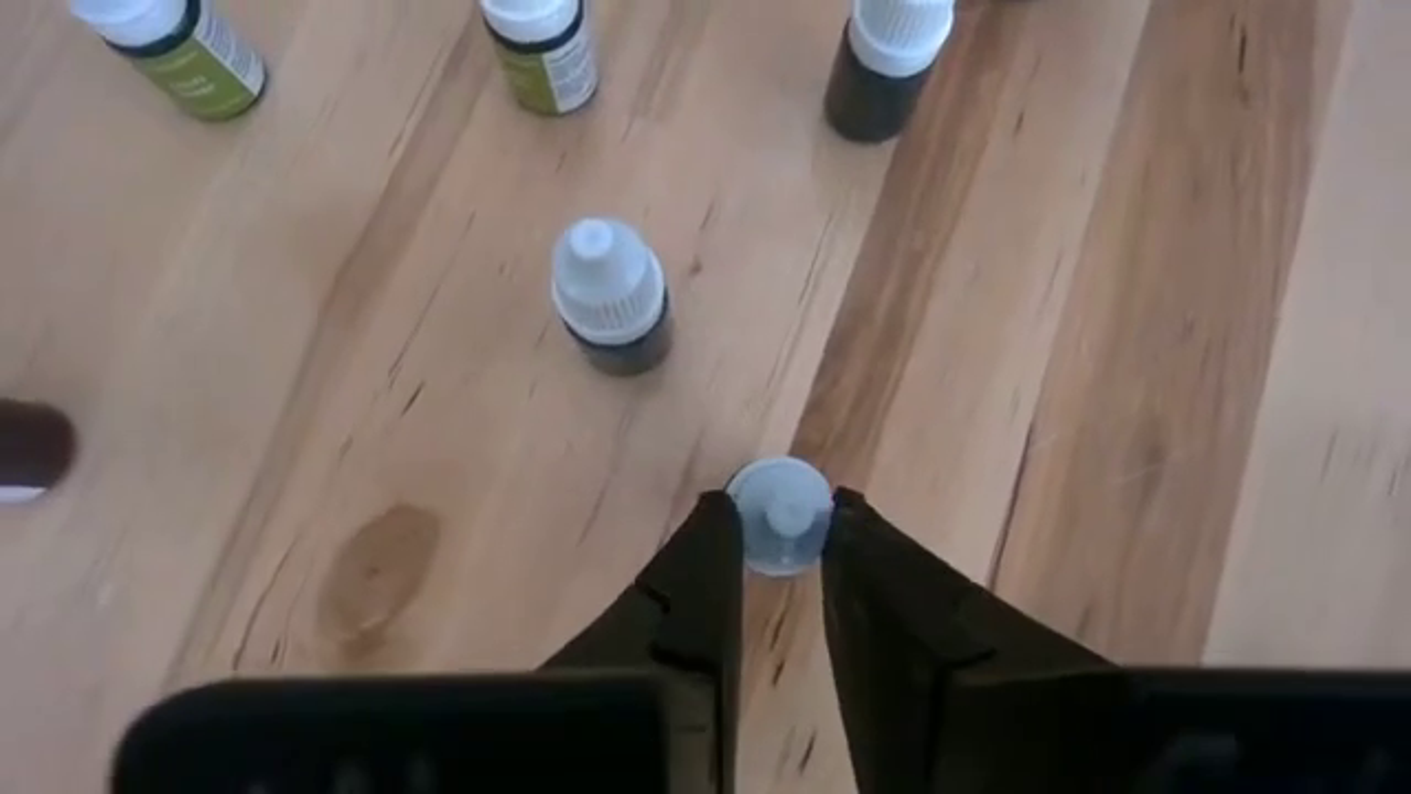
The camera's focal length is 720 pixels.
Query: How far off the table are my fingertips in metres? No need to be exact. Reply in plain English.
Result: The tool tip's height over the table is 0.03 metres.
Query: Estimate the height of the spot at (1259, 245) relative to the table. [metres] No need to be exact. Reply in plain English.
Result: Measured up from the table, the spot at (1259, 245) is at 0.00 metres.
